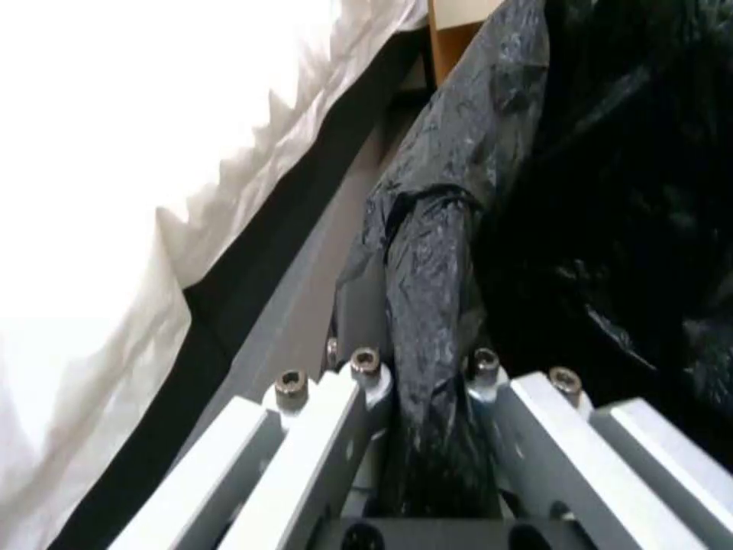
Looking through the camera, the point at (86, 214) is about 11.1 inches away.
From where the picture was taken, the point at (66, 448) is about 11.3 inches away.
The point at (124, 306) lies at roughly 12.0 inches from the camera.
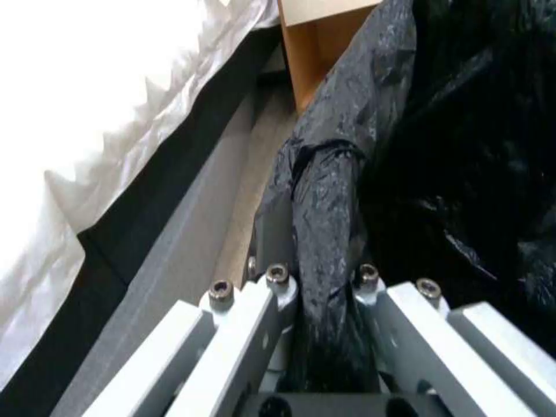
Looking through the camera, the point at (110, 333) is about 18.0 inches away.
From where the picture was taken, the point at (69, 260) is about 13.8 inches away.
The point at (153, 256) lies at roughly 21.3 inches from the camera.
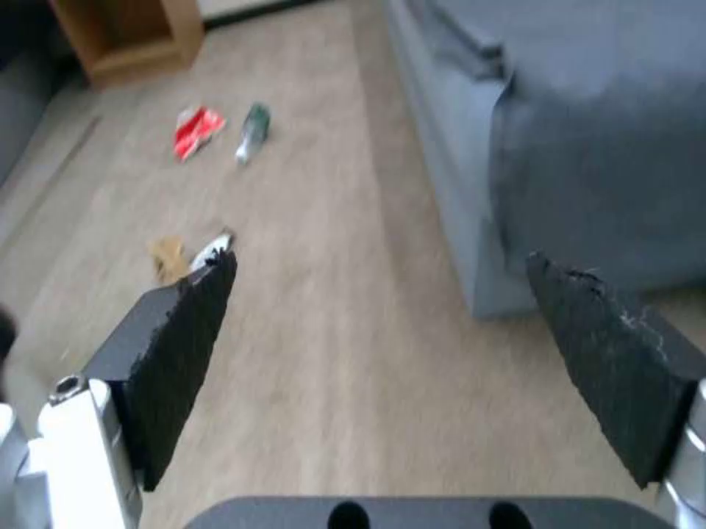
Looking through the camera, the point at (421, 120) is about 28.6 inches away.
From where the picture was taken, the point at (80, 55) is about 55.0 inches away.
The point at (53, 156) lies at roughly 46.9 inches from the camera.
